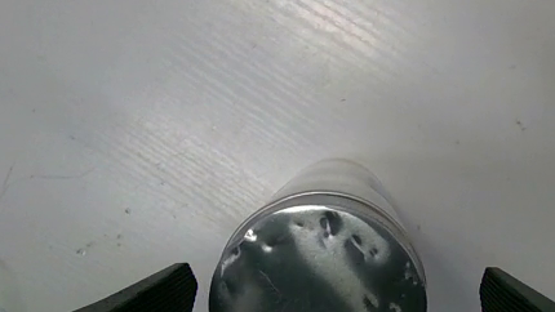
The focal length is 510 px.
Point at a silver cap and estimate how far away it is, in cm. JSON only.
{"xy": [318, 292], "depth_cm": 12.9}
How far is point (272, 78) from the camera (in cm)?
26.4
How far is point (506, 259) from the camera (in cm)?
28.1
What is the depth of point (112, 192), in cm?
27.4
